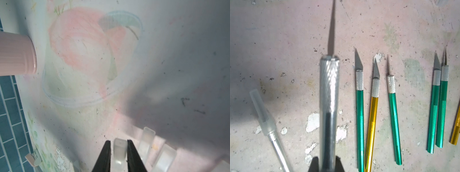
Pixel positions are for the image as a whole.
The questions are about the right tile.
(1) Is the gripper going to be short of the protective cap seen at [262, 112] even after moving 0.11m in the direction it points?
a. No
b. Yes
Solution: a
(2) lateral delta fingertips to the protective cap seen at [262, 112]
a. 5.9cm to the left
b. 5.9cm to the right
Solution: a
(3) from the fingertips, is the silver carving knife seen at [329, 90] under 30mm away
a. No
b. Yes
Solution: a
